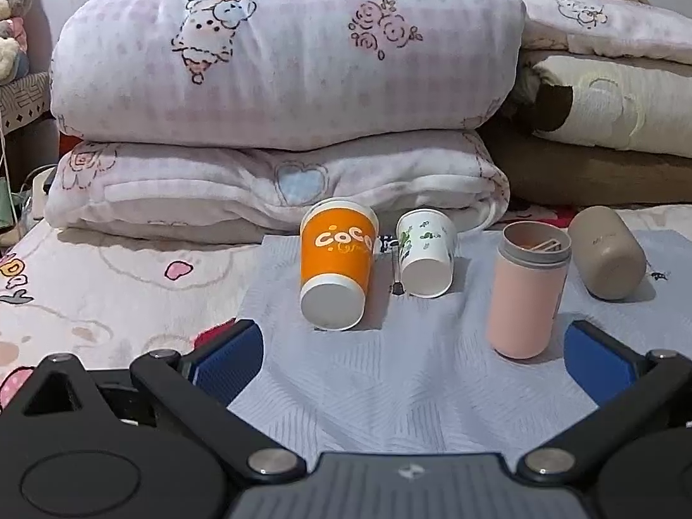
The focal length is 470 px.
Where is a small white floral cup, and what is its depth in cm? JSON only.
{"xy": [427, 252], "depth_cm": 46.8}
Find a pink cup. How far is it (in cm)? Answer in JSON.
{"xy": [523, 290], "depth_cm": 36.5}
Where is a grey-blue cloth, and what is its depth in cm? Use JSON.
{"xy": [413, 368], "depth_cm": 38.6}
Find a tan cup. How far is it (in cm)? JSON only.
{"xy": [608, 252], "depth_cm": 46.1}
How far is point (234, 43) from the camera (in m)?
0.49
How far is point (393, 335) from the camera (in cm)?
42.9
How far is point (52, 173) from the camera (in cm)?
90.6
